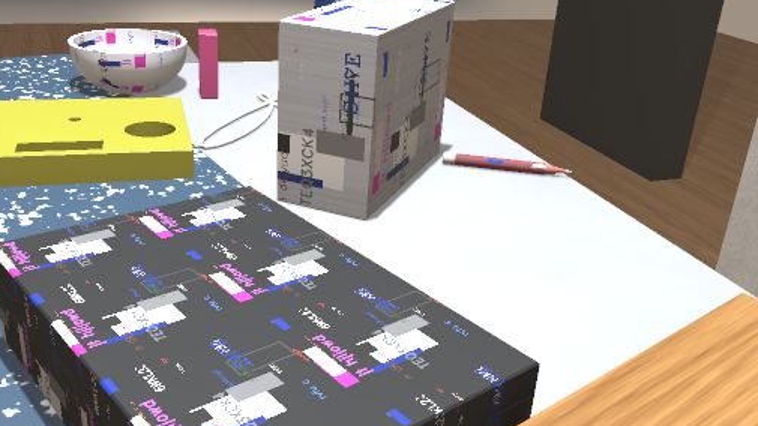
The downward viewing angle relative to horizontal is 24°.
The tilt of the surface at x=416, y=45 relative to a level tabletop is 90°.
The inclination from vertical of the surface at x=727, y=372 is 90°.
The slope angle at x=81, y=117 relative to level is 2°.
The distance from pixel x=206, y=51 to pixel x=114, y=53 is 3 inches.
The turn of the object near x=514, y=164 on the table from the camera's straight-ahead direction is 83°.
